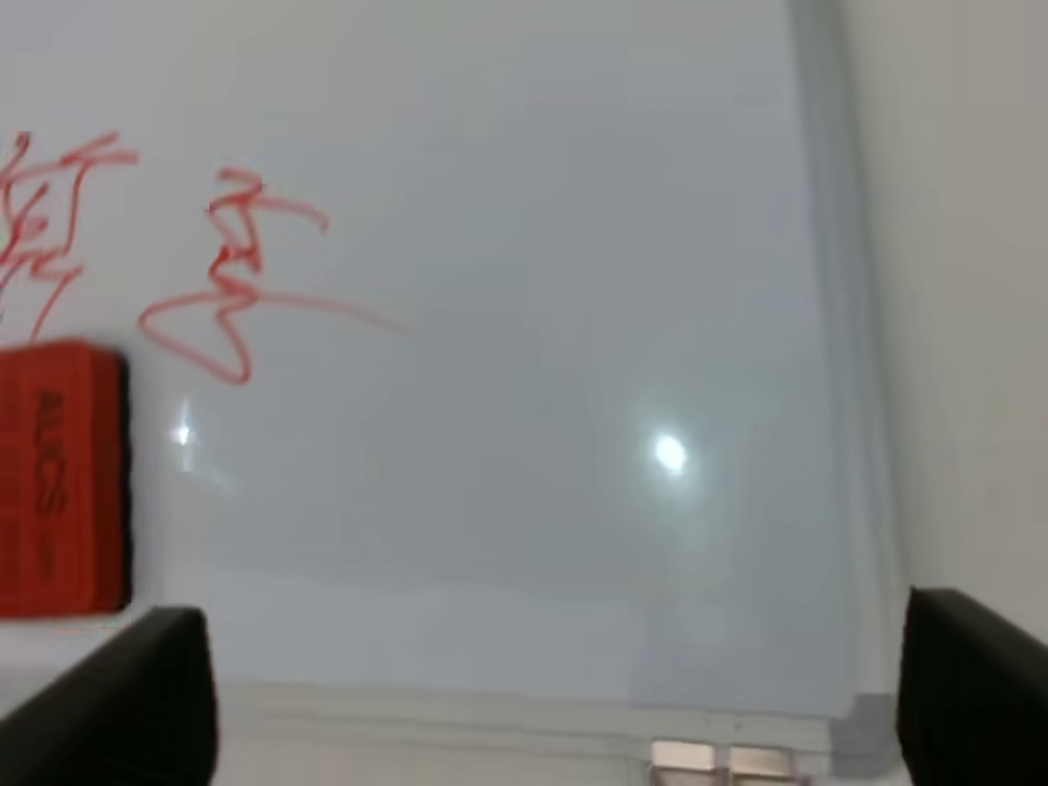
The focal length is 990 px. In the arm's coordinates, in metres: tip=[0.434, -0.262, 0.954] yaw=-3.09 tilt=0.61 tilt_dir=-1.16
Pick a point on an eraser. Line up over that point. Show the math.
Eraser: at (63, 388)
Where the gripper would land: (667, 593)
Offset right in the picture: about -0.222 m
Offset up in the picture: about 0.073 m
Picture right, in the arm's axes = (cos(yaw), sin(yaw)) = (cos(-3.09), sin(-3.09)) = (-0.999, -0.052)
Picture up, in the arm's axes = (-sin(yaw), cos(yaw)) = (0.052, -0.999)
Move = offset right * picture right + offset up * picture up = -0.222 * (-0.999, -0.052) + 0.073 * (0.052, -0.999) = (0.226, -0.061) m
New position = tip + move = (0.434, -0.262) + (0.226, -0.061) = (0.660, -0.323) m
Distance to move = sqrt(0.226^2 + (-0.061)^2) = 0.234 m
Lined up already (within 0.02 m)? 0.234 >= 0.02, so no
